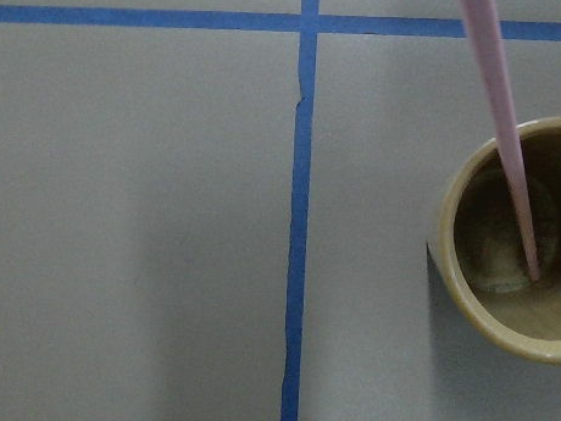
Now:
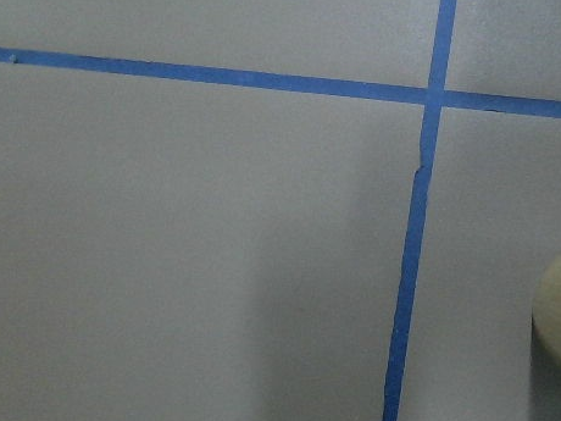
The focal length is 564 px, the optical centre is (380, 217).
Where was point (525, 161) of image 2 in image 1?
[408, 85]
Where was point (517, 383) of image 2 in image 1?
[417, 310]
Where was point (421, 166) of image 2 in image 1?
[302, 98]
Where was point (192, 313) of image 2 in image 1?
[73, 275]
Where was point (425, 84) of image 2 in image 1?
[297, 10]
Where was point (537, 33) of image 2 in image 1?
out of view
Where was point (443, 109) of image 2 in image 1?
[319, 35]
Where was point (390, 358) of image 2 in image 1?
[288, 299]
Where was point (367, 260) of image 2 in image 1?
[255, 202]
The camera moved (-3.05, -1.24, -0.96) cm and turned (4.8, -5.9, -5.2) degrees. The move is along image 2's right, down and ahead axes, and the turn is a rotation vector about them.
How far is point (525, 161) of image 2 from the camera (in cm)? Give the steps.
In image 1: (408, 85)
Lens distortion: small
With the camera's turn undone = (408, 85) rotated by (-4.8, 5.9, 5.2) degrees = (476, 138)
Disparity in x = 476 - 525 = -49 px
Pixels from centre = 476 - 380 = 96 px
Depth = (focal length * move right - pixels from centre * move ahead) / disparity = (564 * (-3.05) - 96 * (-0.96)) / (-49) = (-1720.2 - (-92.16)) / (-49) = -1628.04 / (-49) = 33.2 cm
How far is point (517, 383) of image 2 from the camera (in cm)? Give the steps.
In image 1: (417, 310)
Lens distortion: small
With the camera's turn undone = (417, 310) rotated by (-4.8, 5.9, 5.2) degrees = (466, 366)
Disparity in x = 466 - 517 = -51 px
Pixels from centre = 466 - 380 = 86 px
Depth = (focal length * move right - pixels from centre * move ahead) / disparity = (564 * (-3.05) - 86 * (-0.96)) / (-51) = (-1720.2 - (-82.56)) / (-51) = -1637.64 / (-51) = 32.1 cm
